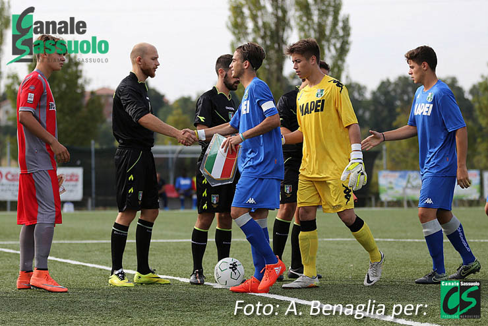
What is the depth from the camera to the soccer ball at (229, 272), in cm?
1096.1
